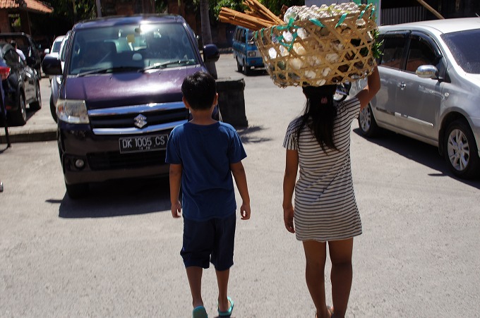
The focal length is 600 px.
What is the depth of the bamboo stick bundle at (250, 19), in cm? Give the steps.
Edge pixels: (220, 9), (274, 25)
True span ≈ 32.3 cm
Span in the image = sqrt((274 - 220)^2 + (25 - 9)^2) = 56 px
Depth = focal length * true span / span in the image = 600 * 32.3 / 56 = 346.1 cm
